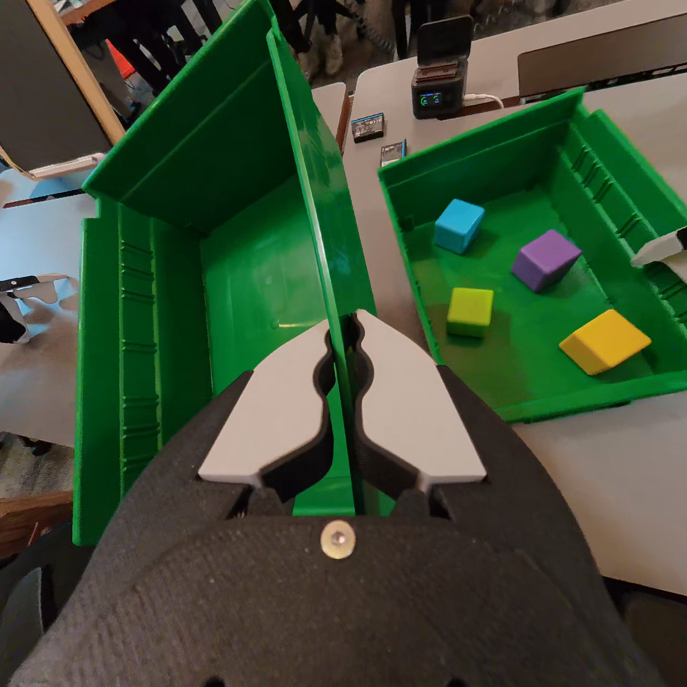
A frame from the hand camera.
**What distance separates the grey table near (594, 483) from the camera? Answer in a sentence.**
The distance from the camera to the grey table near (594, 483) is 265 mm.

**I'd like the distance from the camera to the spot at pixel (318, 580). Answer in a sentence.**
Measured from the camera, the spot at pixel (318, 580) is 45 mm away.

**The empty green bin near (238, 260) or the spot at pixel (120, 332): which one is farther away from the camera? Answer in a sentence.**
Depth comparison of the empty green bin near (238, 260) and the spot at pixel (120, 332): the farther is the empty green bin near (238, 260).

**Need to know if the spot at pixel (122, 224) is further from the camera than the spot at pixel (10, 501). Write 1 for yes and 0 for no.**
0

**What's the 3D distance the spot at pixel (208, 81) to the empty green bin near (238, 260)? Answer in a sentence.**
distance from the spot at pixel (208, 81) to the empty green bin near (238, 260) is roughly 132 mm

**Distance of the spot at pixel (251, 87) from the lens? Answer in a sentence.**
The estimated depth of the spot at pixel (251, 87) from the camera is 202 mm.

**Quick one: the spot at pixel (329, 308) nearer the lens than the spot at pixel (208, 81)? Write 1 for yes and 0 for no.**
1

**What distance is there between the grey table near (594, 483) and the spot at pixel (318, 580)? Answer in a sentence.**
distance from the grey table near (594, 483) to the spot at pixel (318, 580) is roughly 334 mm

